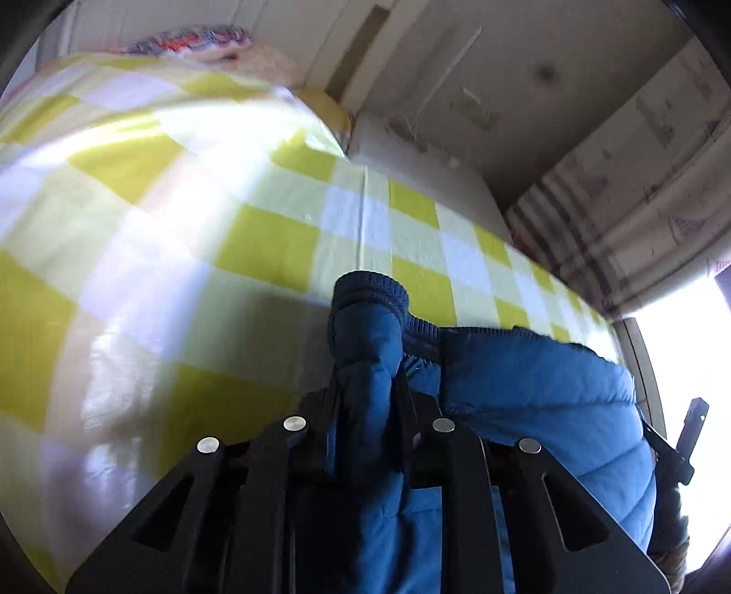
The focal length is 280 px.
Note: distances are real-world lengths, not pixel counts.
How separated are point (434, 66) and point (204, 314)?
94.0cm

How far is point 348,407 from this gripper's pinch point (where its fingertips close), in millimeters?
38

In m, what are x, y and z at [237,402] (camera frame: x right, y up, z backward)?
(-0.057, -0.043, -0.108)

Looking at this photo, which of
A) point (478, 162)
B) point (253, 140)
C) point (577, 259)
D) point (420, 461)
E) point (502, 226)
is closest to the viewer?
point (420, 461)

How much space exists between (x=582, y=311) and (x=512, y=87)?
0.790 meters

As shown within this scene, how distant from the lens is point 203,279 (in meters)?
0.126

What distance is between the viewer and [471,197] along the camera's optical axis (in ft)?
2.458

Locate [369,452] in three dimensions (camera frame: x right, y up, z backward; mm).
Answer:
(1, -49, -84)

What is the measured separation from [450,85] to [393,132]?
0.269m

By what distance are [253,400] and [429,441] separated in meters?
0.077

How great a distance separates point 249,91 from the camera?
0.159 meters

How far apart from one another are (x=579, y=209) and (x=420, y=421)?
903mm

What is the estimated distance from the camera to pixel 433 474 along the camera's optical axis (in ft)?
0.218

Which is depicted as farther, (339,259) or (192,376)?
(339,259)

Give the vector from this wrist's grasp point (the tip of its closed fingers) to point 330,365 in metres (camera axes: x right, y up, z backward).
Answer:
(-0.018, 0.004, -0.007)

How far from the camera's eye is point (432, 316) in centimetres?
18.8

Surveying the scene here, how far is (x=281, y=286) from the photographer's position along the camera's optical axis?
0.147 meters

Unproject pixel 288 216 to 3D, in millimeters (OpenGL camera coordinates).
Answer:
(-51, 56, -173)

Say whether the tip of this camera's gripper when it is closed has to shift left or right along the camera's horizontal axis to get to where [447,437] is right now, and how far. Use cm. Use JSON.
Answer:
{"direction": "right", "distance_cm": 2.3}

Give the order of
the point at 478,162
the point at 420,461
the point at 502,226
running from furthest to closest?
1. the point at 478,162
2. the point at 502,226
3. the point at 420,461

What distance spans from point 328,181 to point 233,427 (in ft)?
0.612

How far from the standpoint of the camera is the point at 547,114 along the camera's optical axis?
68.5cm

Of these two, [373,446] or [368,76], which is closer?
[373,446]

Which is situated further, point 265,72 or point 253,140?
point 265,72

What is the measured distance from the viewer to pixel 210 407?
101mm

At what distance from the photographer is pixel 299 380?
0.127 meters

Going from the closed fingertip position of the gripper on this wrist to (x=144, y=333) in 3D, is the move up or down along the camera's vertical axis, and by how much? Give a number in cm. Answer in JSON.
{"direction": "up", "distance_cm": 2.2}
